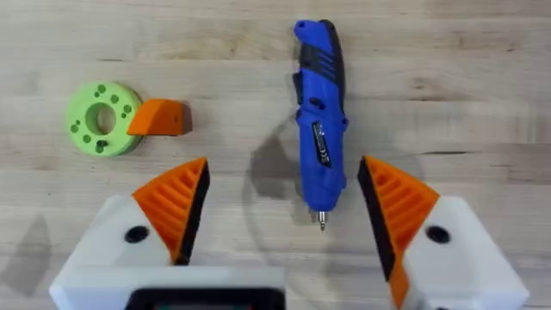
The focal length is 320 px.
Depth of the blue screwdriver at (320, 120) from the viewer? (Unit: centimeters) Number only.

32.3

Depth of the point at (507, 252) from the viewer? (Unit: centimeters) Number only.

35.6

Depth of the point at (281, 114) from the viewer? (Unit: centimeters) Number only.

36.7

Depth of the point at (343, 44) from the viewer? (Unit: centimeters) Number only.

35.9

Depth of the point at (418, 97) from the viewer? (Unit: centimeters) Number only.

35.5

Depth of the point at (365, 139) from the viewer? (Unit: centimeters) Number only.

36.2

